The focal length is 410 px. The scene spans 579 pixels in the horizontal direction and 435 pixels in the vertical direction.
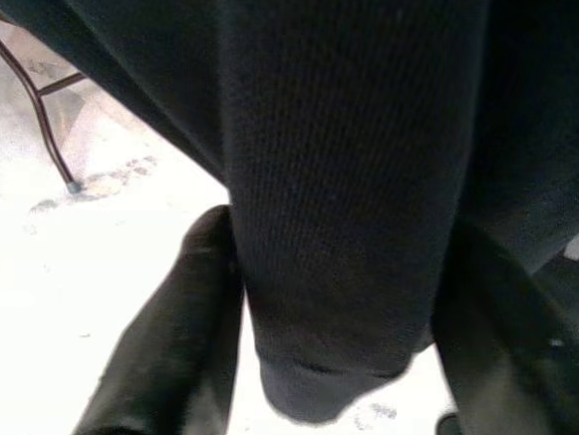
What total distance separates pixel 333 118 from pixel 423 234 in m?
0.023

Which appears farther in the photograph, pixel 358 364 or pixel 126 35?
pixel 358 364

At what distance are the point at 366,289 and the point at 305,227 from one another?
0.017 metres

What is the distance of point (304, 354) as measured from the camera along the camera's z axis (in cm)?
9.4

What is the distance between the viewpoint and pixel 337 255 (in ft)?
0.213

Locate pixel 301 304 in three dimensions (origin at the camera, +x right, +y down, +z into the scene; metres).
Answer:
(0.002, 0.017, 0.077)

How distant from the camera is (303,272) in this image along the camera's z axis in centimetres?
6.9

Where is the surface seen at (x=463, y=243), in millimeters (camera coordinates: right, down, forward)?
(33, 5, 76)

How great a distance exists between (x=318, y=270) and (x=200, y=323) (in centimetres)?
2.1

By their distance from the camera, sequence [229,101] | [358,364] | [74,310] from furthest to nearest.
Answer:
[74,310] > [358,364] > [229,101]

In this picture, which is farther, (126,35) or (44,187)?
(44,187)

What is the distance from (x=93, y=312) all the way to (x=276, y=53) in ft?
3.015

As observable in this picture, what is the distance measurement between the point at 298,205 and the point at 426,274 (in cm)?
2.6

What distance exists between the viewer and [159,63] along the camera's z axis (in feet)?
0.219

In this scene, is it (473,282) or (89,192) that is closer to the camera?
(473,282)

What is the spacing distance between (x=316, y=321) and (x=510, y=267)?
37mm

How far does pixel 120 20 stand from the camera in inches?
2.68

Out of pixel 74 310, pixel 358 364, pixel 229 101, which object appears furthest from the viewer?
pixel 74 310

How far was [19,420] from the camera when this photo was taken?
0.843 meters

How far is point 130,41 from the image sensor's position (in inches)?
2.71

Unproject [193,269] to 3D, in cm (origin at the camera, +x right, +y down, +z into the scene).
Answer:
(-1.6, 0.9, 7.0)

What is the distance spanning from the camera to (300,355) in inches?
3.71

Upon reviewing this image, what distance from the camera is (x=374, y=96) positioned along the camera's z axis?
0.172ft
